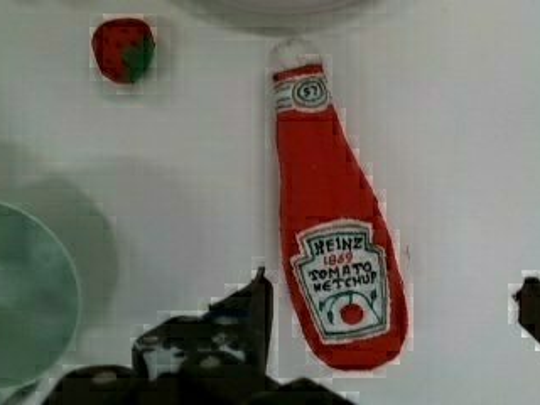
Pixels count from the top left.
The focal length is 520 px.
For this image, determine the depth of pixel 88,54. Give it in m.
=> Looks like 0.365 metres.
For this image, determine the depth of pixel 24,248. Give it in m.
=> Looks like 0.352 metres.
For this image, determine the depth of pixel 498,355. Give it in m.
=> Looks like 0.334 metres.
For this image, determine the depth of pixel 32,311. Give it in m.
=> Looks like 0.346 metres.
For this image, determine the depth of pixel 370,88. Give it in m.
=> Looks like 0.357 metres.
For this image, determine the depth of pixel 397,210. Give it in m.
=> Looks like 0.347 metres.
